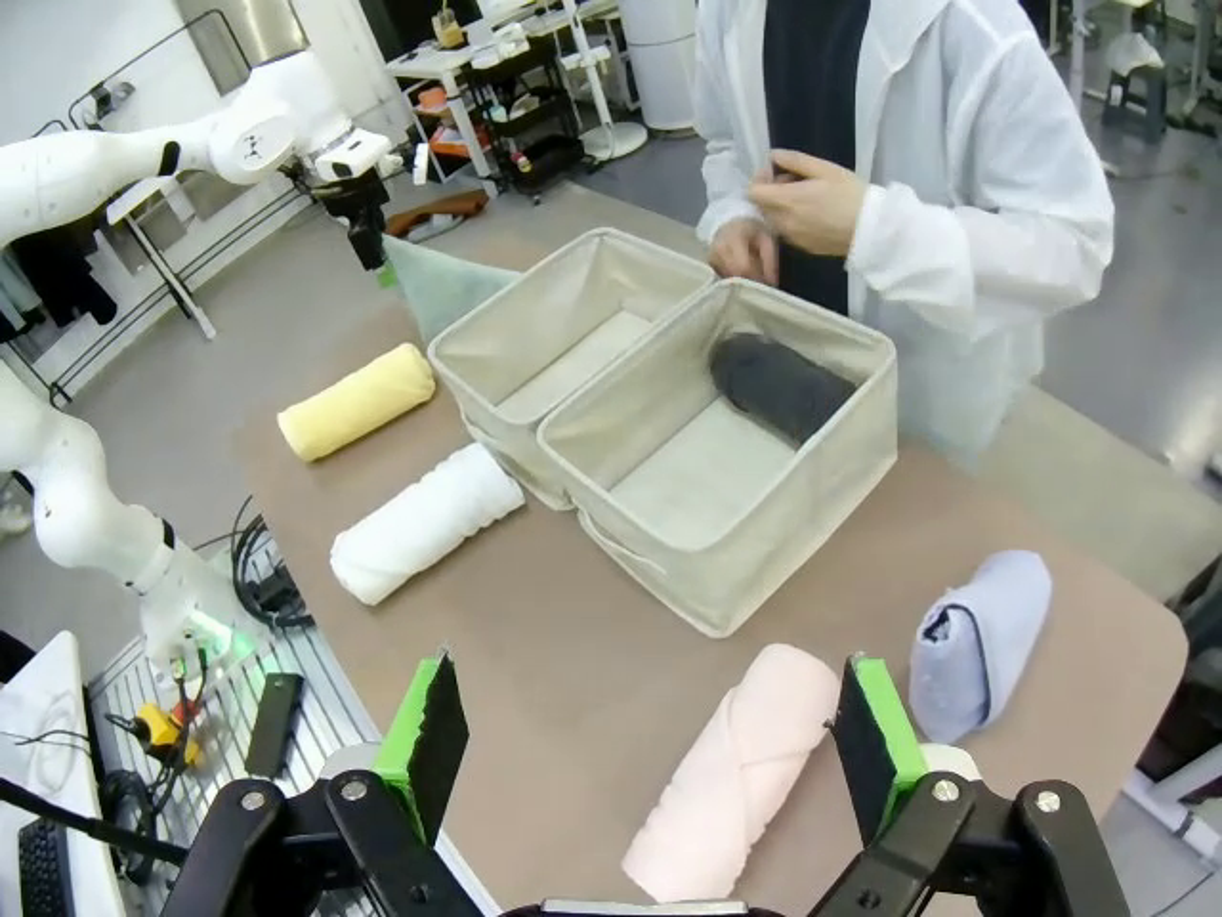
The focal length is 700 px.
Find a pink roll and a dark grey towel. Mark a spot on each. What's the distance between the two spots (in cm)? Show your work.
Pink roll: pixel (690, 851), depth ≈ 43.9 cm
Dark grey towel: pixel (787, 392), depth ≈ 67.2 cm
Difference across the image ≈ 36.6 cm
Depth difference = 67.2 - 43.9 = 23.3 cm
Straight-line distance = sqrt(difference across the image^2 + depth difference^2) = sqrt(36.6^2 + 23.3^2) = 43.4 cm
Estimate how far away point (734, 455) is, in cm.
72.8
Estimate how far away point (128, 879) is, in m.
0.687
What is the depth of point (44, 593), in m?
2.288
